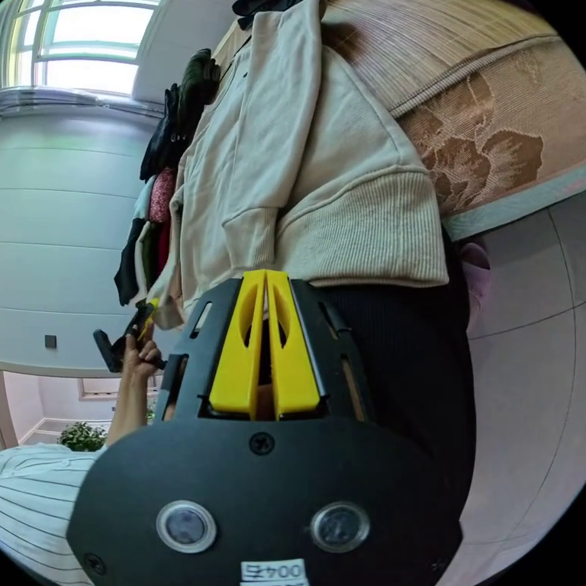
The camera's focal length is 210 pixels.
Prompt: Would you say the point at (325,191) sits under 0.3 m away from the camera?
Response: yes

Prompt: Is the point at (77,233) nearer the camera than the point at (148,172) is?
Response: no

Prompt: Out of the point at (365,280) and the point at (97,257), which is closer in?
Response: point at (365,280)

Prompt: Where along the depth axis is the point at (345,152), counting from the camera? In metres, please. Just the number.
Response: 0.182

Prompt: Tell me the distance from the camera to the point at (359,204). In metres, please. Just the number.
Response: 0.164

